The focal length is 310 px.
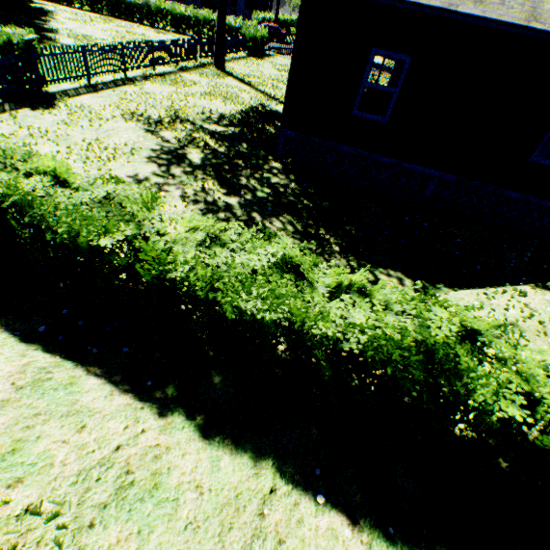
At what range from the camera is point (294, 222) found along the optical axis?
783 centimetres

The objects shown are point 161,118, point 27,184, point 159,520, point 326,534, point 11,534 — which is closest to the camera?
point 11,534

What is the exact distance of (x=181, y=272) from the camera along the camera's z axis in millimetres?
3647

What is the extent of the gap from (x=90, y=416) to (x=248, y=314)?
2019mm

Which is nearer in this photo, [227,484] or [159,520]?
[159,520]

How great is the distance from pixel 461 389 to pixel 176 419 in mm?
3161

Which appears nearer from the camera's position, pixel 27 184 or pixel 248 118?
pixel 27 184

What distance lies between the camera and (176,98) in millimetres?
14237

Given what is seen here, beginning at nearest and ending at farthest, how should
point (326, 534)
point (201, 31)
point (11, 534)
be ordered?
point (11, 534), point (326, 534), point (201, 31)

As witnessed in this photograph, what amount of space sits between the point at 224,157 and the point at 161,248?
24.3 feet

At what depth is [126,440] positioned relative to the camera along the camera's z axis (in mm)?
3181

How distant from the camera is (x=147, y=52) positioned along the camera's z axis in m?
16.5

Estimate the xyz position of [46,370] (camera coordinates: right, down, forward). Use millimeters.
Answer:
(-2709, 1133, 3614)

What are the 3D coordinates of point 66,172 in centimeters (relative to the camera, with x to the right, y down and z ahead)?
(-294, -144, 436)

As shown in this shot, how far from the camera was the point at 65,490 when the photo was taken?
99.2 inches

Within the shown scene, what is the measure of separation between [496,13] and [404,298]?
23.0ft

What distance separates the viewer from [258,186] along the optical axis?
9021 millimetres

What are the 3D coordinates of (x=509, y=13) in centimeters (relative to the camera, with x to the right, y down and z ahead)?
(480, -534, 647)

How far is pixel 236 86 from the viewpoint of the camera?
59.0 ft

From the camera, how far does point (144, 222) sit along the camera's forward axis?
12.7 ft

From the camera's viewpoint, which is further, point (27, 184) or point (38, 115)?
point (38, 115)

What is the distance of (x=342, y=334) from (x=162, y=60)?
20744mm

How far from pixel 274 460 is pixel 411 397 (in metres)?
1.75
